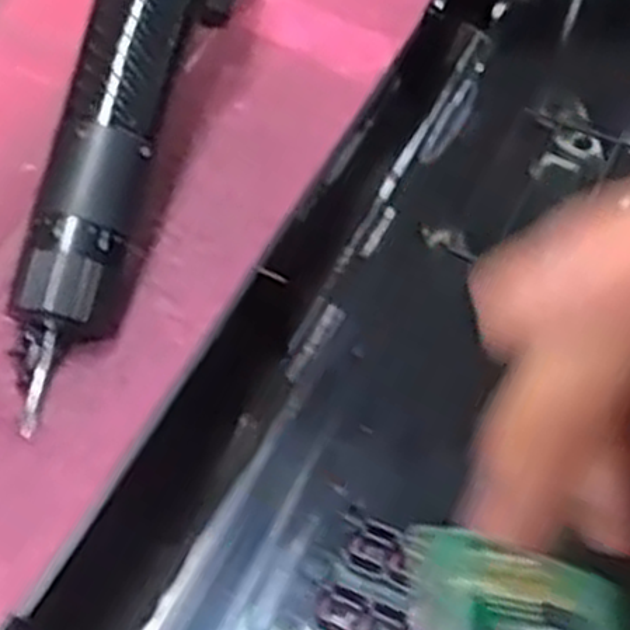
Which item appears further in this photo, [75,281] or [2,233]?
[2,233]

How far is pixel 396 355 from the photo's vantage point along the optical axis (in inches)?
13.53

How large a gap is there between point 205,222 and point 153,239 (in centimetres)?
1.9

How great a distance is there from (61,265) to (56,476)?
6.2 cm

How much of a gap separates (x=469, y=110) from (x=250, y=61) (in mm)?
89

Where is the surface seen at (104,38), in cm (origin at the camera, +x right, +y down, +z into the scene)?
(-6.8, -8.9, 34.8)

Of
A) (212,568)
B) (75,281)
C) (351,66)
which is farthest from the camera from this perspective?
(351,66)

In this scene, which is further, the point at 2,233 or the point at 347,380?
the point at 2,233

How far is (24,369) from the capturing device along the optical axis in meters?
0.334

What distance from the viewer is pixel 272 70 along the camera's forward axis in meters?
0.421

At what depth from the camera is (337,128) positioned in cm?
40.6

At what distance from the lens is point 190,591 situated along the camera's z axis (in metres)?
0.295

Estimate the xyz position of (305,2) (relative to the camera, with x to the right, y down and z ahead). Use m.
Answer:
(-0.004, -0.129, 0.446)

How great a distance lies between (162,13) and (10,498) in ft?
0.519

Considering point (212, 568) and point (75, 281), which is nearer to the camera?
point (212, 568)

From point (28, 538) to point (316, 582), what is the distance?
0.265ft

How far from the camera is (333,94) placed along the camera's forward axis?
41.5 centimetres

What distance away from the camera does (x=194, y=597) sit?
0.966ft

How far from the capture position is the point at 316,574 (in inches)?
11.75

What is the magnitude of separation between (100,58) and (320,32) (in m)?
0.116

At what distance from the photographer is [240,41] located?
17.02 inches

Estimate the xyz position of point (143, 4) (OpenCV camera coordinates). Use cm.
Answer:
(-5.5, -10.0, 34.6)

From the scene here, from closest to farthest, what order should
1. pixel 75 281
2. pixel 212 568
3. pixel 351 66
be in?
pixel 212 568, pixel 75 281, pixel 351 66
